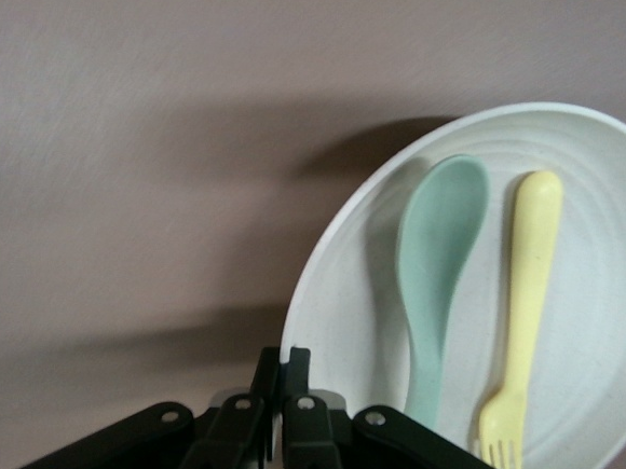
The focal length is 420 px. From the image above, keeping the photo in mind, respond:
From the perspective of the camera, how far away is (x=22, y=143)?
14.7 cm

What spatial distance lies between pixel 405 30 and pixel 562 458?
0.223 meters

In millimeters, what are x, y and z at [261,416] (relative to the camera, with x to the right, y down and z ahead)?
(-14, 51, 117)

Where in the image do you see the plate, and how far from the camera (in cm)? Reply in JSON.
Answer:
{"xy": [335, 280], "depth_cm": 17.0}

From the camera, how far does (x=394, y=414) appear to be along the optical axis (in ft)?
0.372

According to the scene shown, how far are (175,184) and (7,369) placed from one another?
0.102 metres

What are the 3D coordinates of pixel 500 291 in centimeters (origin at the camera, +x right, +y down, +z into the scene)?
(9.1, 2.8, 20.4)

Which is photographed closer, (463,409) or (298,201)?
(298,201)

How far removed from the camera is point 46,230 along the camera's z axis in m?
0.156

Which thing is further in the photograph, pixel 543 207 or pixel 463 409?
pixel 463 409

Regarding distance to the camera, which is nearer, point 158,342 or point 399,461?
point 399,461

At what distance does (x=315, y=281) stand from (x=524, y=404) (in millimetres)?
133

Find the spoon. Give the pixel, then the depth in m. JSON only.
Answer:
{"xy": [437, 260], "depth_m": 0.174}

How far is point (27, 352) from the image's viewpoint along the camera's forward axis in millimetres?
166

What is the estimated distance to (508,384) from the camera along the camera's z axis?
0.208 metres

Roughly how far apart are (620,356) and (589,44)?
151 mm

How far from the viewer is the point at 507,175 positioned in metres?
0.183

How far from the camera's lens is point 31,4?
0.451 ft

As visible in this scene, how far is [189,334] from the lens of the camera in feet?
0.580
